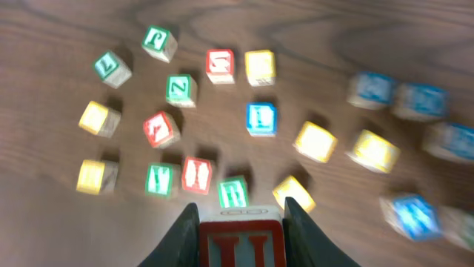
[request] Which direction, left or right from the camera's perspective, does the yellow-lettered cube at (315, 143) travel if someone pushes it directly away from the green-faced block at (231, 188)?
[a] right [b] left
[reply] [a] right
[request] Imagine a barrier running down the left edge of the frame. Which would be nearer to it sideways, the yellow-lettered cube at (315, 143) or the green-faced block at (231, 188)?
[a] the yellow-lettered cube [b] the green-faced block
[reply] [b] the green-faced block
